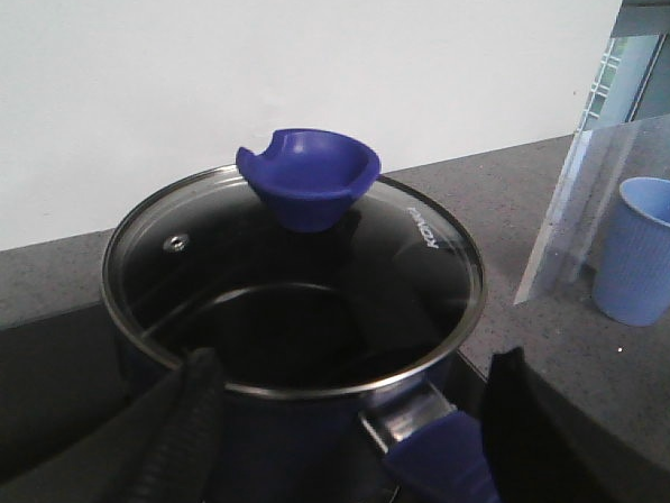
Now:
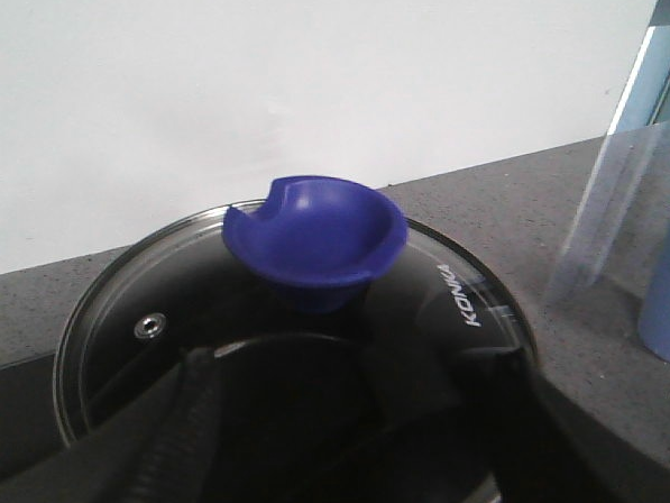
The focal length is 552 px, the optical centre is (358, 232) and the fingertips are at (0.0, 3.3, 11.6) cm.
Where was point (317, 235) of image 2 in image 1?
[310, 172]
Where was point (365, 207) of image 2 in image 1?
[348, 152]
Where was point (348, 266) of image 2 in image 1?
[335, 187]
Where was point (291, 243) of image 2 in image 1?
[289, 177]
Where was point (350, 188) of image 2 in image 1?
[336, 138]
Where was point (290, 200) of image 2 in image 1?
[288, 146]
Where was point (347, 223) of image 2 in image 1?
[334, 163]
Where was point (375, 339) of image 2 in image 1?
[355, 258]
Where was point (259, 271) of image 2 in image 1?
[265, 187]
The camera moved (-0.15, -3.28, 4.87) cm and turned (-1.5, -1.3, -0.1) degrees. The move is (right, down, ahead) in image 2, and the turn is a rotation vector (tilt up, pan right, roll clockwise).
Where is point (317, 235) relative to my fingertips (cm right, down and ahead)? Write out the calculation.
Match in image 1: (310, 172)
Lens distortion: small
Without the rotation = (310, 172) rotated by (1.5, 1.3, 0.1) degrees = (323, 157)
Disparity in y = 157 − 235 = -78 px
Pixels from centre = 157 − 232 = -75 px
Depth = (focal length × move down − pixels from centre × move ahead) ÷ disparity = (552 × (-3.28) − (-75) × 4.87) ÷ (-78) = (-1810.56 − (-365.25)) ÷ (-78) = -1445.31 ÷ (-78) = 18.5 cm
Right of the camera = (x − centre x) × depth ÷ focal length = (317 − 358) × 18.5 ÷ 552 = -1.4 cm
Down from the camera = (y − centre y) × depth ÷ focal length = (235 − 232) × 18.5 ÷ 552 = 0.1 cm
From the fingertips = (right, down, depth) − fingertips = (-1.4, 0.1, 18.5) − (0.0, 3.3, 11.6) = (-1.4, -3.2, 6.9) cm
Between the fingers? no
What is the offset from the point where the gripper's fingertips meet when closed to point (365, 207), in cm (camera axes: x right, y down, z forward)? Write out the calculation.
Match in image 1: (348, 152)
Lens distortion: small
Without the rotation = (348, 152) rotated by (1.5, 1.3, 0.1) degrees = (361, 137)
Disparity in y = 137 − 207 = -70 px
Pixels from centre = 137 − 232 = -95 px
Depth = (focal length × move down − pixels from centre × move ahead) ÷ disparity = (552 × (-3.28) − (-95) × 4.87) ÷ (-70) = (-1810.56 − (-462.65)) ÷ (-70) = -1347.91 ÷ (-70) = 19.3 cm
Right of the camera = (x − centre x) × depth ÷ focal length = (365 − 358) × 19.3 ÷ 552 = 0.2 cm
Down from the camera = (y − centre y) × depth ÷ focal length = (207 − 232) × 19.3 ÷ 552 = -0.9 cm
From the fingertips = (right, down, depth) − fingertips = (0.2, -0.9, 19.3) − (0.0, 3.3, 11.6) = (0.2, -4.2, 7.7) cm
Between the fingers? no
